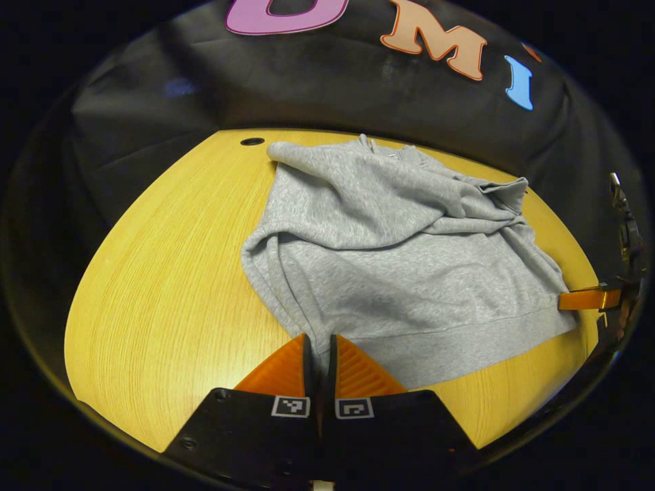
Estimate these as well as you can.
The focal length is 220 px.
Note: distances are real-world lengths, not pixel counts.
### Report the point-to-point distance between the spot at pixel <340, 251> and the spot at pixel <188, 294>.
0.140 meters

### Report the point-to-point distance between the spot at pixel <434, 285> and the spot at pixel <211, 351>.
0.189 meters

### Report the point-to-point distance between the spot at pixel <413, 293> and the spot at pixel <242, 345>.
0.139 meters

### What is the distance between the camera and the spot at pixel <216, 232>?
0.204 meters

### Distance of the spot at pixel <242, 345> from the lens?
0.132 meters

### Along the viewing direction, how far away is the spot at pixel <340, 251>?
0.191 meters

